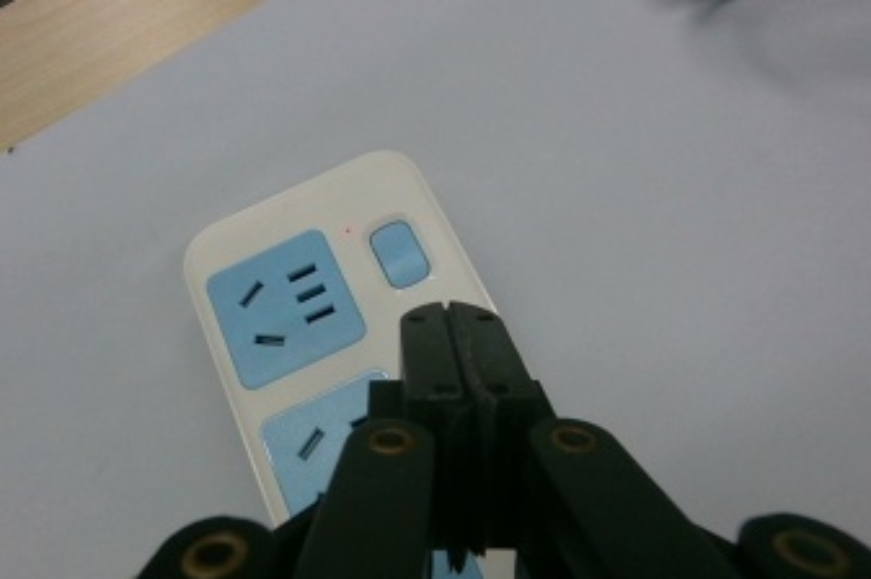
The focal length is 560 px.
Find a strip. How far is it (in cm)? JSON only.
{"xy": [293, 311], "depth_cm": 14.4}
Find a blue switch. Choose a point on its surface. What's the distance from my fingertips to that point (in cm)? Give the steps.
Where the fingertips would meet: at (448, 347), depth ~ 11.4 cm
Blue switch: at (399, 254), depth ~ 14.7 cm
Ahead = object depth - fingertip depth = 14.7 - 11.4 = 3.3 cm
Right of the fingertips ~ -1.0 cm
Down from the fingertips ~ -2.2 cm
Straight-line distance = sqrt(ahead**2 + right**2 + down**2) = sqrt(3.3**2 + (-1.0)**2 + (-2.2)**2) = 4.1 cm
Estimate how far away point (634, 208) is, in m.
0.18
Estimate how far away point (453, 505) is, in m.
0.08
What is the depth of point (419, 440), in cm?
7.2
